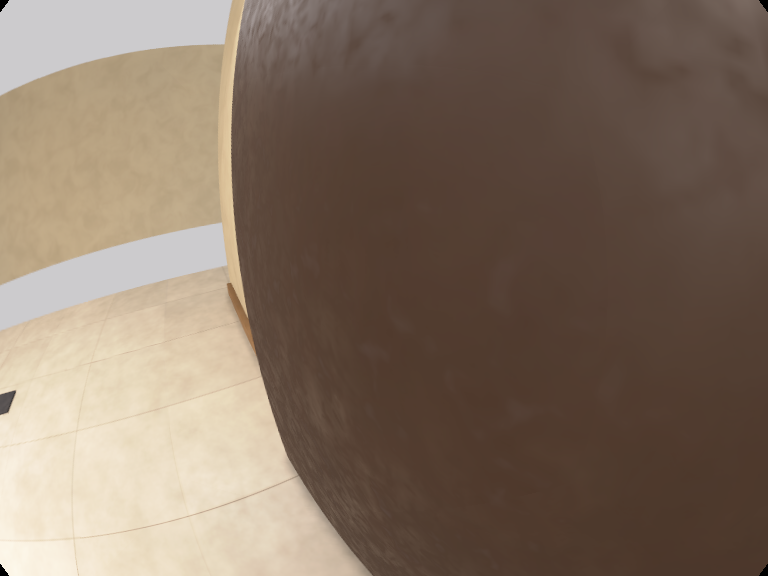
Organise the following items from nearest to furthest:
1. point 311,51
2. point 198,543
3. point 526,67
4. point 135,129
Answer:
point 526,67, point 311,51, point 198,543, point 135,129

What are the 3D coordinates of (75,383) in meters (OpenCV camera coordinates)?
(-1.852, 0.573, 0.907)

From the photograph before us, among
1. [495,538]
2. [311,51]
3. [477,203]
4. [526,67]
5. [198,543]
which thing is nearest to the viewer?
[526,67]

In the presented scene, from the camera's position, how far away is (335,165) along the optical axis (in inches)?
6.75

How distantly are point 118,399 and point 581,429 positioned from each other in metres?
1.785

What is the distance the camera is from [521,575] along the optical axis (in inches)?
4.19

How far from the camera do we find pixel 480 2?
2.57 inches

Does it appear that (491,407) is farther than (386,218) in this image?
No

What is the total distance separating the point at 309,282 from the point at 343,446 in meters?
0.198

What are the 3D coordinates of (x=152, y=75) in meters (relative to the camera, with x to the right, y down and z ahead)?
(-3.600, -3.304, 2.470)

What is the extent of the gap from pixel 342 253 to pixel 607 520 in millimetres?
214

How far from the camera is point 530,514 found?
101 millimetres

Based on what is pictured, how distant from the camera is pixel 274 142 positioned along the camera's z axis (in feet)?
0.846

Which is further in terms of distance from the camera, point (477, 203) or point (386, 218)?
point (386, 218)

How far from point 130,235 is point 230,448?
14.840 ft

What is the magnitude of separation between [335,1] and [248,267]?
1.512 ft

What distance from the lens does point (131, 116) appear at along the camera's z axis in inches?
101.12

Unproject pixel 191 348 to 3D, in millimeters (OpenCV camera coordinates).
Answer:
(-1168, 367, 1429)

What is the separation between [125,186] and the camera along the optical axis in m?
2.972

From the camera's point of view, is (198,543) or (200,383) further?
(200,383)

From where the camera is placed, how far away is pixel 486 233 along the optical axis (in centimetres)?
9.9

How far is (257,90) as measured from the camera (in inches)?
11.29

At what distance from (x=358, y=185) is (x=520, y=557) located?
0.838 feet
